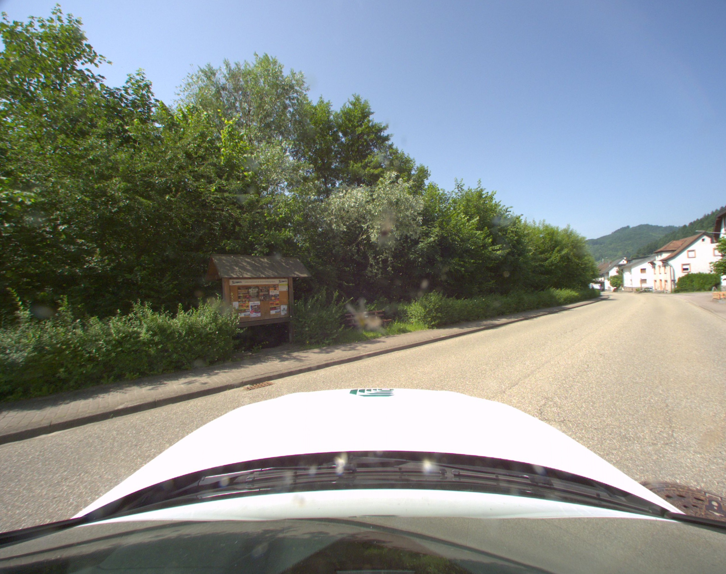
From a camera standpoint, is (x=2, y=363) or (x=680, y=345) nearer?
(x=2, y=363)

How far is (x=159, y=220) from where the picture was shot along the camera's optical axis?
22.7ft

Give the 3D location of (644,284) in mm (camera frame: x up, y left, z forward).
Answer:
(113, -78490, 77021)

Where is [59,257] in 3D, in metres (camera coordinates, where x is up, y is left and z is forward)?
(0.60, 6.77, 5.97)

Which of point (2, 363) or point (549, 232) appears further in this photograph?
point (549, 232)

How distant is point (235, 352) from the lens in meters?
6.22

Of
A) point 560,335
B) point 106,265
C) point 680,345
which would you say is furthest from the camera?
point 560,335

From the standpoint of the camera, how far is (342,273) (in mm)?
13604

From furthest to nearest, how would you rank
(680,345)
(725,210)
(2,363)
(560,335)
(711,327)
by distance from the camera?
(725,210)
(711,327)
(560,335)
(680,345)
(2,363)

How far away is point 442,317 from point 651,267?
99.9 metres

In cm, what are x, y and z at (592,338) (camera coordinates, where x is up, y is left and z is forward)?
(-162, -697, 844)

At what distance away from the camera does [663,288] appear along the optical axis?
61802 mm

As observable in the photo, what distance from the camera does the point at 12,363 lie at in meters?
4.04

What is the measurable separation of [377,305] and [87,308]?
9245mm

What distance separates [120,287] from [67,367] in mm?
2911

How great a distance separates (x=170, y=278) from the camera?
6.91 metres

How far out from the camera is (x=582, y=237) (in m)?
33.5

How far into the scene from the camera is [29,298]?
5422 millimetres

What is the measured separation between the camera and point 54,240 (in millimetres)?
5753

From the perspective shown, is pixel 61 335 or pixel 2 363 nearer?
pixel 2 363

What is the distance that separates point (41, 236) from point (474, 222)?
51.6ft

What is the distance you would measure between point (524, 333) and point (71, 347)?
12158 mm

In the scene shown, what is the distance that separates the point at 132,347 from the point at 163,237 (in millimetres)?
3727
